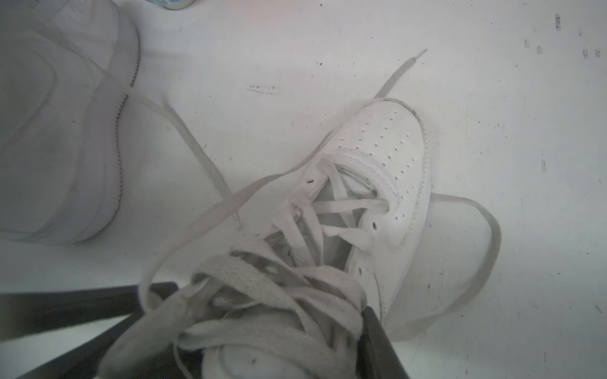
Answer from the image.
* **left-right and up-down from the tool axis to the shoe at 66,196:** left by 220 millimetres / up by 4 millimetres
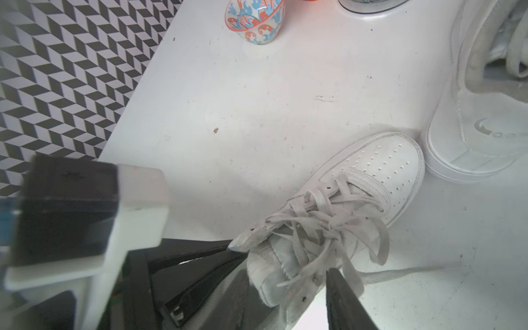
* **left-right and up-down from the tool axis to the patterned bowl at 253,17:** left by 42 millimetres / up by 176 millimetres
